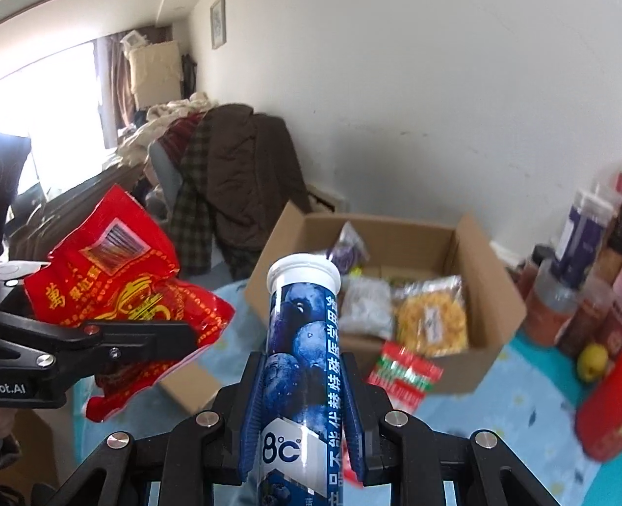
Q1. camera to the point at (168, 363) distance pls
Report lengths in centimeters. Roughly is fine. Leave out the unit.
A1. 12

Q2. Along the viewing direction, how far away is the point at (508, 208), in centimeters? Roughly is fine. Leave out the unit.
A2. 52

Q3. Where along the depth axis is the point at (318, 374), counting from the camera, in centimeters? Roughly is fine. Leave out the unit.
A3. 9

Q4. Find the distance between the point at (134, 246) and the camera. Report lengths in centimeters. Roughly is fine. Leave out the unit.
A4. 12

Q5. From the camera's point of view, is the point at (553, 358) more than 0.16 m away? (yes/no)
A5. yes

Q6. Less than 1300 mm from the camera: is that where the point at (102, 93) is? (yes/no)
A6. no

